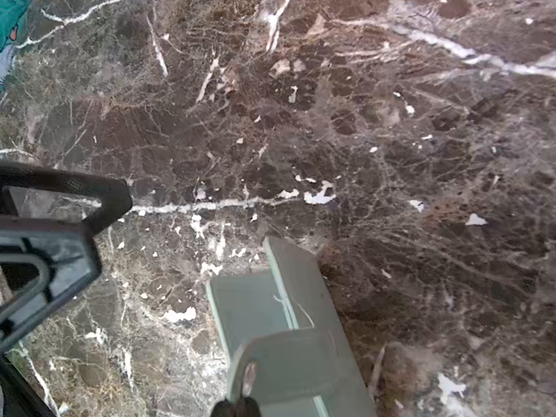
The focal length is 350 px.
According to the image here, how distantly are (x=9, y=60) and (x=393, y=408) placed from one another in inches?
25.76

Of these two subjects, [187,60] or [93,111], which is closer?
[187,60]

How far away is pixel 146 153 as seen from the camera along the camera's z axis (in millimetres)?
319

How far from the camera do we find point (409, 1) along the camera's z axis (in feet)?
0.776

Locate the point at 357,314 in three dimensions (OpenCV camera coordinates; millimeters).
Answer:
(44, 58, 209)

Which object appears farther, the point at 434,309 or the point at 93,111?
the point at 93,111

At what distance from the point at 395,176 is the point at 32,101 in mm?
478

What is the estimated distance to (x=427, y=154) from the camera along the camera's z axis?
0.213m

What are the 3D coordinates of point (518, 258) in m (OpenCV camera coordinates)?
(0.113, 0.023, 0.185)

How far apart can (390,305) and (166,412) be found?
0.586 feet

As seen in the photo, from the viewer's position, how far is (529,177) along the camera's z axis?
0.191 m

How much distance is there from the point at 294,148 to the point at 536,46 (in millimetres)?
135

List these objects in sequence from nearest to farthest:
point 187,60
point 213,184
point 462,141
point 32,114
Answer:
point 462,141 < point 213,184 < point 187,60 < point 32,114

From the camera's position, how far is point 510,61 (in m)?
0.205

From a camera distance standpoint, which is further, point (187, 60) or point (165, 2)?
point (165, 2)

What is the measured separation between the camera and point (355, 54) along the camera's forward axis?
245mm

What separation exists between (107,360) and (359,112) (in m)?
0.277

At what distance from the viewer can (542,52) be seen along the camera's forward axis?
200 millimetres

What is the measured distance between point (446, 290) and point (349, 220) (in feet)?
0.202

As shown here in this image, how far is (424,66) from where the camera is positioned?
0.224 metres

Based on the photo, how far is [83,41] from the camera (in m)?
0.411

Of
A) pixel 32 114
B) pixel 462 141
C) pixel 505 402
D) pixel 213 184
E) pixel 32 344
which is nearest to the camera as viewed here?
pixel 505 402

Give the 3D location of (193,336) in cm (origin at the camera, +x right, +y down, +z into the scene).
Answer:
(-6.5, 9.0, 25.5)
